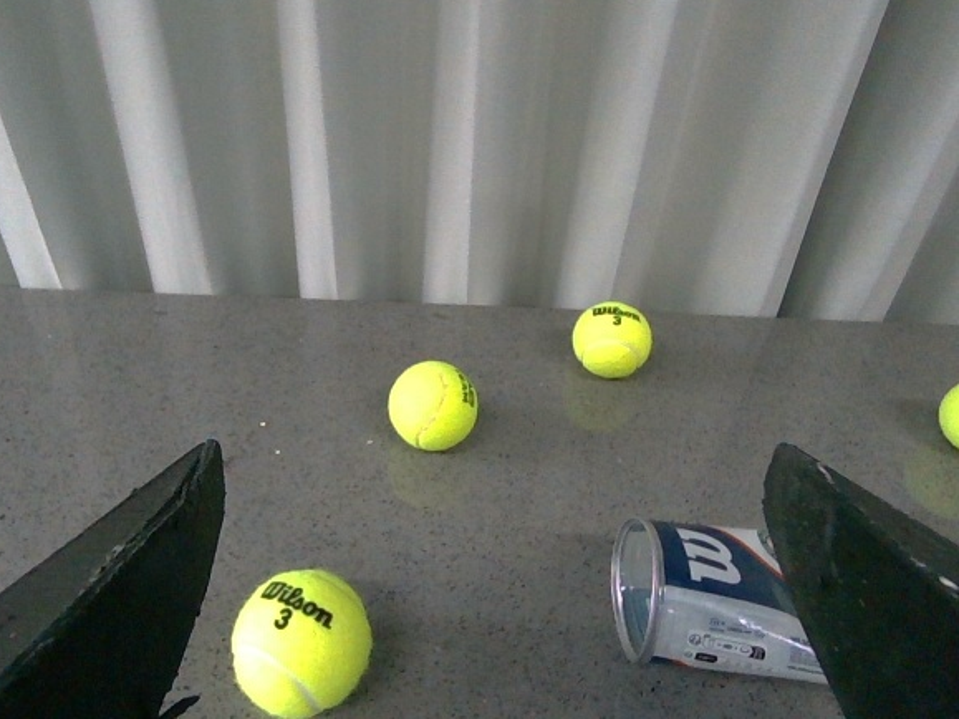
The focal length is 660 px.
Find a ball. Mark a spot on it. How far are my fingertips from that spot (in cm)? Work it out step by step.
Where the fingertips would meet: at (486, 470), depth ≈ 10.2 cm
Ball: at (302, 640), depth ≈ 30.8 cm
Ahead = object depth − fingertip depth = 30.8 − 10.2 = 20.6 cm
Right of the fingertips ≈ -6.8 cm
Down from the fingertips ≈ 12.3 cm
Straight-line distance = √(ahead² + right² + down²) = √(20.6² + (-6.8)² + 12.3²) = 24.9 cm
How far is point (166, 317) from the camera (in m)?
0.659
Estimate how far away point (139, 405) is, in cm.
53.8
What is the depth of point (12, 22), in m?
0.566
